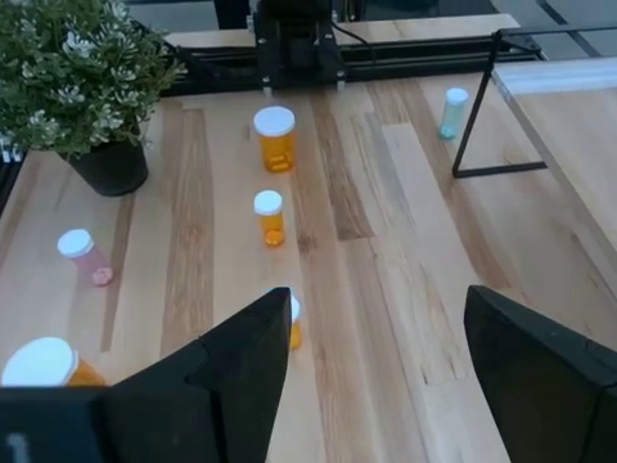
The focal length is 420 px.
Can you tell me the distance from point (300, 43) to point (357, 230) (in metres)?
0.301

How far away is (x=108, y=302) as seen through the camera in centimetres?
41.4

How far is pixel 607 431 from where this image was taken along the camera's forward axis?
0.054 meters

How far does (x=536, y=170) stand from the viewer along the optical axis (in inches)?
19.78

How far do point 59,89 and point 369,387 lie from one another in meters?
0.363

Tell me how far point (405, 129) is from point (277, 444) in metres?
0.414

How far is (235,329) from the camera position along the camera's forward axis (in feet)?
0.261

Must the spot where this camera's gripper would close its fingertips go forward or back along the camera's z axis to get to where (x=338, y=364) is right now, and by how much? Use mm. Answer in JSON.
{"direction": "forward", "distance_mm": 258}

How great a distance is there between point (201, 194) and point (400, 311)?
264 millimetres

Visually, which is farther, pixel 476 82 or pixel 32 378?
pixel 476 82

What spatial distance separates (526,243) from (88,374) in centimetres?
43.2

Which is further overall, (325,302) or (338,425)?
(325,302)

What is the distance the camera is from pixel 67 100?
0.367 meters

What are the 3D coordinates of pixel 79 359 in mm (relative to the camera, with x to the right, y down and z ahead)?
(-170, 95, 322)

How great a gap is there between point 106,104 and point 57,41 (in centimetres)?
5.7

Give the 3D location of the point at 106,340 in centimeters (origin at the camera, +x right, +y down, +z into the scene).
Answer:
(-18.3, 9.9, 39.0)

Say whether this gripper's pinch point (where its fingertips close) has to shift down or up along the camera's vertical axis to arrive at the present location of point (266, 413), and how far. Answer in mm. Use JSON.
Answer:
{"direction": "down", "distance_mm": 17}

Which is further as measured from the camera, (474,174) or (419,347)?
(474,174)

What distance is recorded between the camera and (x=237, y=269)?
16.96 inches

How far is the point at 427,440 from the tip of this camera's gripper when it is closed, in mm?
272

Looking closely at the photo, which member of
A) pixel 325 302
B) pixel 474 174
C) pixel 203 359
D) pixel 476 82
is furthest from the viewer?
pixel 476 82

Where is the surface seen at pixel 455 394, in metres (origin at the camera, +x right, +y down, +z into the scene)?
(0.126, 0.139, 0.343)

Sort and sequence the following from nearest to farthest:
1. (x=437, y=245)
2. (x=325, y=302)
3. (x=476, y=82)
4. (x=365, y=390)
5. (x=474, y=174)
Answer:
(x=365, y=390), (x=325, y=302), (x=437, y=245), (x=474, y=174), (x=476, y=82)

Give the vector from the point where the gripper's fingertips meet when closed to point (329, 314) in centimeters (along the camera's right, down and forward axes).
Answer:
(0.1, 6.0, 28.8)

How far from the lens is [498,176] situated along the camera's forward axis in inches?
19.55

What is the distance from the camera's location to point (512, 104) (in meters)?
0.355

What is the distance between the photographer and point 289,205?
48.1 centimetres
